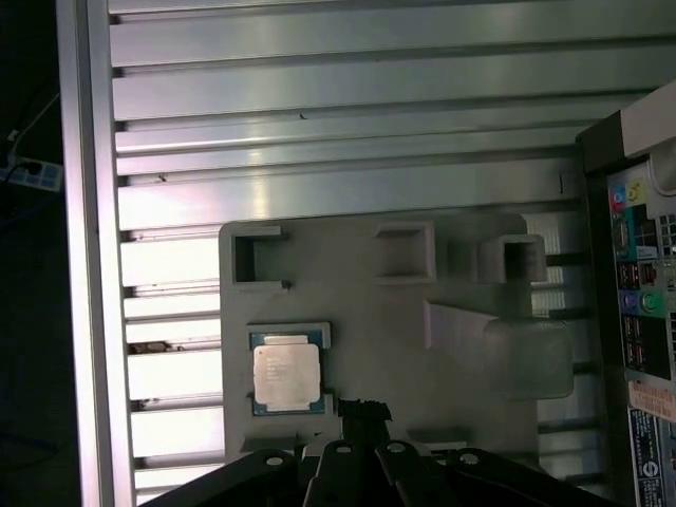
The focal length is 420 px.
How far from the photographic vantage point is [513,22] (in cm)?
30.8

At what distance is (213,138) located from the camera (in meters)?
0.300

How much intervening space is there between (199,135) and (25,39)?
47.96 inches

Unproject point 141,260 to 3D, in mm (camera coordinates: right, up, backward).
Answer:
(-138, -1, -295)

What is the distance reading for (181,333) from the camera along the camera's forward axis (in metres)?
0.294

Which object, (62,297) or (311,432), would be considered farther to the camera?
(62,297)

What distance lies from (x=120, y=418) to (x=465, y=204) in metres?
0.287

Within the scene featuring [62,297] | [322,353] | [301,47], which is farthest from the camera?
[62,297]

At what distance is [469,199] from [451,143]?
0.043 metres

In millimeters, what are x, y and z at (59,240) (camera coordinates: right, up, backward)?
(-731, 51, -1096)

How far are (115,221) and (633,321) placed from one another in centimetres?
36.0

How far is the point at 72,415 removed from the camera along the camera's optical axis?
42.80 inches

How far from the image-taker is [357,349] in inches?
11.40

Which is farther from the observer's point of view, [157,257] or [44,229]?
[44,229]

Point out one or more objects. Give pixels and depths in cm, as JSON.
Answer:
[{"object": "cpu", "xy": [286, 370], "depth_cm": 27.3}]

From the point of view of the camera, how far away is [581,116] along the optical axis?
1.007ft

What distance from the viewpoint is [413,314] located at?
29.1 centimetres

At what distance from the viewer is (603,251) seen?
0.285 m
